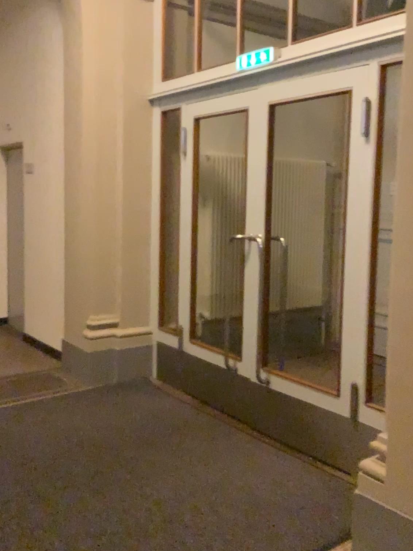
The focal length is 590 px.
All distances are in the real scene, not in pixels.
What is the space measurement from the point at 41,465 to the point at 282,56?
8.79 feet

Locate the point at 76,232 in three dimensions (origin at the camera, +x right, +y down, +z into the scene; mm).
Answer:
(-1047, -351, 4761)

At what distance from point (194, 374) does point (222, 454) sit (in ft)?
3.36

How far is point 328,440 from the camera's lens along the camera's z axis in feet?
10.9

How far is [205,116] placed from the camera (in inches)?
165

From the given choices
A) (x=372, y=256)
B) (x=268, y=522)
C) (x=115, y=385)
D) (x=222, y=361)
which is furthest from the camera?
(x=115, y=385)

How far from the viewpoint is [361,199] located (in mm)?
3017

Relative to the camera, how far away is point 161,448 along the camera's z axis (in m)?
3.52

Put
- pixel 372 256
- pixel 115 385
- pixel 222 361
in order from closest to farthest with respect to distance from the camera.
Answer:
pixel 372 256
pixel 222 361
pixel 115 385

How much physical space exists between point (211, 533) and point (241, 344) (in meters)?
1.46

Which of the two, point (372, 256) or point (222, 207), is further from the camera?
point (222, 207)

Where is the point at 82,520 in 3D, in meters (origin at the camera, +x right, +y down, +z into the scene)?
(-0.56, 1.10, 2.74)

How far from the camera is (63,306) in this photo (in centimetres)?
490

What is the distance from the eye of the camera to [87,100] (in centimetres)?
462

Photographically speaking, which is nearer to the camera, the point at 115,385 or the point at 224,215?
the point at 224,215

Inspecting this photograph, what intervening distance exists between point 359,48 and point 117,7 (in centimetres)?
224

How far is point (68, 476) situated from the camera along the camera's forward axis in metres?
3.15

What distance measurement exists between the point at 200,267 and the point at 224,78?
1.39 meters

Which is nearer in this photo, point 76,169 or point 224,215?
point 224,215

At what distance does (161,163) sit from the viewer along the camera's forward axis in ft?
15.4

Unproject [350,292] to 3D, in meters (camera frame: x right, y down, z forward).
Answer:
(0.76, 0.09, 3.10)

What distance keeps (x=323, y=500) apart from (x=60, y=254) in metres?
2.90

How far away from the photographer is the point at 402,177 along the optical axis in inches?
86.4
